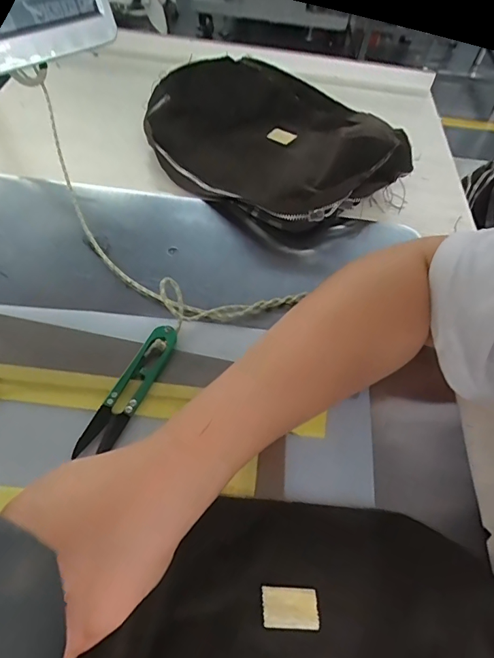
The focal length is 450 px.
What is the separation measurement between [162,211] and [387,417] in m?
0.269

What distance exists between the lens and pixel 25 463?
273 mm

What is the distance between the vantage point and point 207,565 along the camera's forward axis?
0.240 metres

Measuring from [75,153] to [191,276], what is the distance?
0.225 meters

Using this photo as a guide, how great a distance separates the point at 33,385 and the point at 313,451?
19.1cm

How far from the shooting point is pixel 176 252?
1.253ft

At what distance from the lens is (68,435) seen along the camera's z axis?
11.13 inches

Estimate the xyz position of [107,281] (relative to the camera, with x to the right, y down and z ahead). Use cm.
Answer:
(-11.1, -3.8, 35.6)

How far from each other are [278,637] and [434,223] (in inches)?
15.62

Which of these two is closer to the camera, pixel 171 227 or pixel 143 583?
pixel 143 583

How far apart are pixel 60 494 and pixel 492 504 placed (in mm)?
261

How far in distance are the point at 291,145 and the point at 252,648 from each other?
0.431 meters

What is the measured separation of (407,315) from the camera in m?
0.285

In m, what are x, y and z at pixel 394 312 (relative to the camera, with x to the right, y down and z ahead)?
(0.092, -0.010, 0.280)

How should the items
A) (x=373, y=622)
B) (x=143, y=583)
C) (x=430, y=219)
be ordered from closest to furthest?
(x=143, y=583), (x=373, y=622), (x=430, y=219)

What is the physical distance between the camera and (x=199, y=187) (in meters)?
0.439

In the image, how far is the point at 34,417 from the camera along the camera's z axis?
288mm

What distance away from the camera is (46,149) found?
41.3cm

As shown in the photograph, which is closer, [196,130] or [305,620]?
[305,620]

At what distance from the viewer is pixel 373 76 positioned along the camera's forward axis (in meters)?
0.689

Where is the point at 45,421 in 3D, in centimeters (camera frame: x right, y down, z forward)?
(-12.9, 6.0, 28.7)

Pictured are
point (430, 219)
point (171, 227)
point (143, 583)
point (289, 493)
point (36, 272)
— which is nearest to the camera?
point (143, 583)

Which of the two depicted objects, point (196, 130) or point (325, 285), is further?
point (196, 130)
